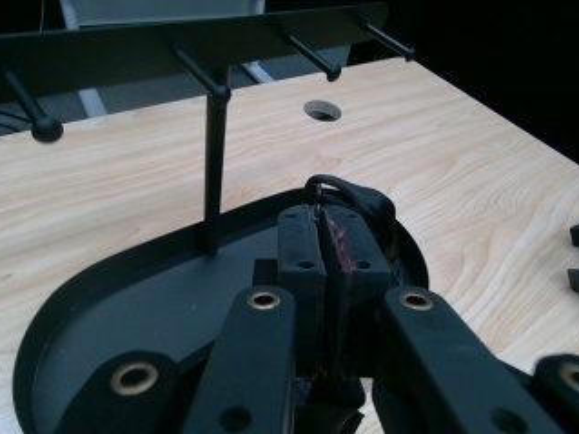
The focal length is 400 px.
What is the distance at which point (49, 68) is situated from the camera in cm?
14.4

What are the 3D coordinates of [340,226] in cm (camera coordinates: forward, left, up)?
(10.3, -1.3, -0.2)

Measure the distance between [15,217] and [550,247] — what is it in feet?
1.636

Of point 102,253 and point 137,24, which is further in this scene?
point 102,253

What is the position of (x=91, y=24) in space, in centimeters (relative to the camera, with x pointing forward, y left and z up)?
(139.6, 71.7, 69.8)

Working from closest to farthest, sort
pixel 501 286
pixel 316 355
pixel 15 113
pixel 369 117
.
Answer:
pixel 316 355
pixel 501 286
pixel 369 117
pixel 15 113

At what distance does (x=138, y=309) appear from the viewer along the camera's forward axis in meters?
0.281

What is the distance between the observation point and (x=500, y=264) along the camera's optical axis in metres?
0.373

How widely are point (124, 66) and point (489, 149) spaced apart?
47.2 centimetres

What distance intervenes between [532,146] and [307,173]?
32.8 centimetres

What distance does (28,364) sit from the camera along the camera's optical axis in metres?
0.231

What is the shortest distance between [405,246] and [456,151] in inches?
8.36

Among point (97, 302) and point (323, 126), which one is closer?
point (97, 302)

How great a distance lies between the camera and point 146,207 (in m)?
0.350

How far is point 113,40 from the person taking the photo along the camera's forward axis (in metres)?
0.153

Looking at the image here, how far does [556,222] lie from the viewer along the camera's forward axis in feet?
1.406

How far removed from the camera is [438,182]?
1.454ft

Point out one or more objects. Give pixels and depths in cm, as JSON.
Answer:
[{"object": "hook bar", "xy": [118, 51], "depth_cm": 15.7}]
